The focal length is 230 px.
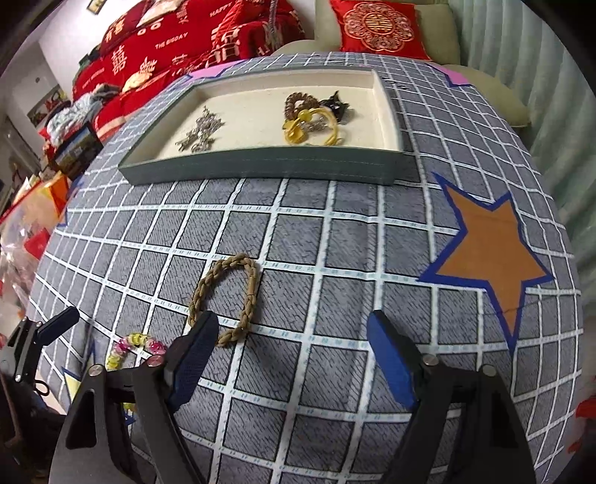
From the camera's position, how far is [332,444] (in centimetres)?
9.5

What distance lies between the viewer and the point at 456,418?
8.6cm

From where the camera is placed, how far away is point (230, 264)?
152 mm

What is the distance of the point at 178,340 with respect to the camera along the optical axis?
0.085m

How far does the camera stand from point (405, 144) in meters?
0.189

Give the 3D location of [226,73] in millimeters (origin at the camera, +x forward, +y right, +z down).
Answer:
(376, -146, -403)

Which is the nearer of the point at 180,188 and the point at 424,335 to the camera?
the point at 424,335

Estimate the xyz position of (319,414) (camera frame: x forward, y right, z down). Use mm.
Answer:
(105, 15, 90)

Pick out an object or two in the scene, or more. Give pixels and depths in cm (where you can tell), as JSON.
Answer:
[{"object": "tray", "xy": [260, 167], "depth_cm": 17.7}, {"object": "rope bracelet", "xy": [227, 298]}]

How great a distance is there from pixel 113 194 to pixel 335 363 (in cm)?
31.9

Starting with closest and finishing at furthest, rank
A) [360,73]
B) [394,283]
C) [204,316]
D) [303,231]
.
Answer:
[204,316] → [394,283] → [303,231] → [360,73]

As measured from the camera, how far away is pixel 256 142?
0.695 ft

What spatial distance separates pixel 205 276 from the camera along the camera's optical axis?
0.150m

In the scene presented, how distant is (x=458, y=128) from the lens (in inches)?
7.89

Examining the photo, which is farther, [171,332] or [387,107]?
[387,107]

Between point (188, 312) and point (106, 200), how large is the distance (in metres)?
0.228

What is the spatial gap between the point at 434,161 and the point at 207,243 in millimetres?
216

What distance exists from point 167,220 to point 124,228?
0.065m
